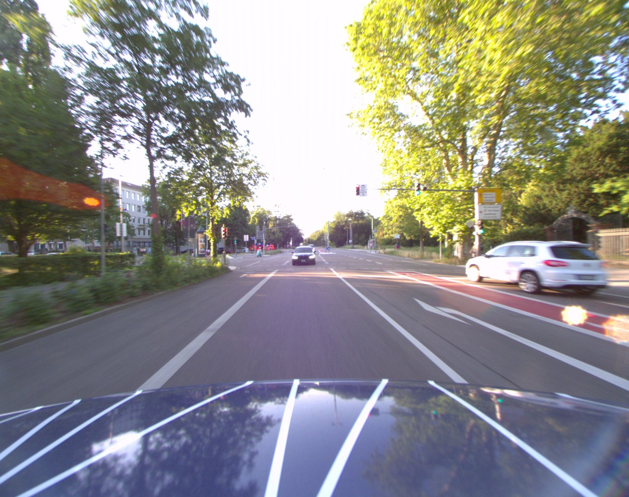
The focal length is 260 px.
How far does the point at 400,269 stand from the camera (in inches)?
704

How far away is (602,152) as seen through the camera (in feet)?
98.3

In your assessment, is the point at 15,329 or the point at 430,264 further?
the point at 430,264

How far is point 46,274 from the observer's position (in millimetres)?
10621

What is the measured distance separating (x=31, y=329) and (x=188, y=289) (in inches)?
233

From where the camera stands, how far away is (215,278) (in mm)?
14038

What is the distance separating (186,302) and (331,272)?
8.94 metres

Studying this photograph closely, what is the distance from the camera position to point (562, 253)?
8.16 m

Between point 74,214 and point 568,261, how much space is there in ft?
68.4

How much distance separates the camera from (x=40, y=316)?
4.90 meters

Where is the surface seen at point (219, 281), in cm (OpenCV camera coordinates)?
(-501, 169, 1328)

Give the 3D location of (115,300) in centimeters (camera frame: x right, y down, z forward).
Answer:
(-561, 145, 696)

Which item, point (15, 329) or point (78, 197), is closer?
point (15, 329)

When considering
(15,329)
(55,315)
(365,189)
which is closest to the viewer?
(15,329)

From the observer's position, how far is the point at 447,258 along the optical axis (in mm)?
23223

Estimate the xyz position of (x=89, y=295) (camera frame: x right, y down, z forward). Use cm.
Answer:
(-604, 126, 658)

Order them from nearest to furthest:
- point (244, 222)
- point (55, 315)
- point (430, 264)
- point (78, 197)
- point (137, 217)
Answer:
point (55, 315) < point (78, 197) < point (430, 264) < point (244, 222) < point (137, 217)

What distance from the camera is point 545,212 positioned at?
107 ft

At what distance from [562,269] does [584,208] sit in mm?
30837

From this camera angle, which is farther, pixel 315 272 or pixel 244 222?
pixel 244 222

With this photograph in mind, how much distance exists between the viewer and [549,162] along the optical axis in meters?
18.6

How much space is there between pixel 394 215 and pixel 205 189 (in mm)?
21716

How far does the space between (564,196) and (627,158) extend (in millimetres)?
6071
